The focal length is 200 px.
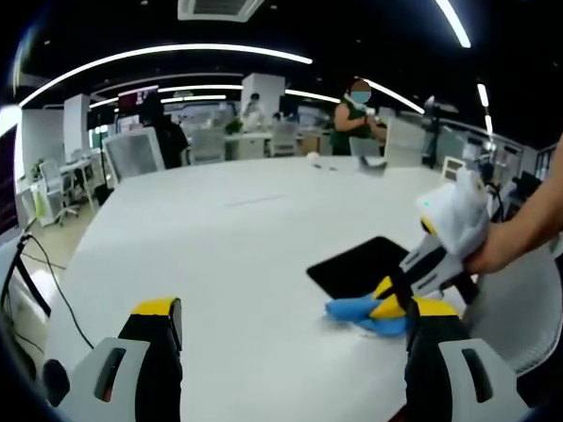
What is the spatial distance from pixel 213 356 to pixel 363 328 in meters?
0.190

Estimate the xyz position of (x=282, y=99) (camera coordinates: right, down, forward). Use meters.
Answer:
(0.013, -2.344, 3.763)

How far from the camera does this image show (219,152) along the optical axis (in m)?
1.924

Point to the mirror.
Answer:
(358, 267)

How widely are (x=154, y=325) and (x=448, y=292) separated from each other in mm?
416

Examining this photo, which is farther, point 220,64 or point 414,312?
point 220,64

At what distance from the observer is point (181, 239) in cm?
39.0

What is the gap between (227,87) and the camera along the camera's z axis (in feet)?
15.923

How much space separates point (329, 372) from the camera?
0.163m

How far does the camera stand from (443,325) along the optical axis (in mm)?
59

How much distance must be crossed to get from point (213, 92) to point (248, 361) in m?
6.160

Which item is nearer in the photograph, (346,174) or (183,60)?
(346,174)

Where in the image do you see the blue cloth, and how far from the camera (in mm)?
(353, 312), 215 mm

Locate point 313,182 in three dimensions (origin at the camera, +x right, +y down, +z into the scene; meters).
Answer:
(0.125, -0.112, 0.784)

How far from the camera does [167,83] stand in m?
4.096

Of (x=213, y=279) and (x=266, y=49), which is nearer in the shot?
(x=213, y=279)

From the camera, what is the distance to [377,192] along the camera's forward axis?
737mm

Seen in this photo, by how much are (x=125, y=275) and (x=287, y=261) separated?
0.307m

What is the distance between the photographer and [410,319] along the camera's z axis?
81 mm
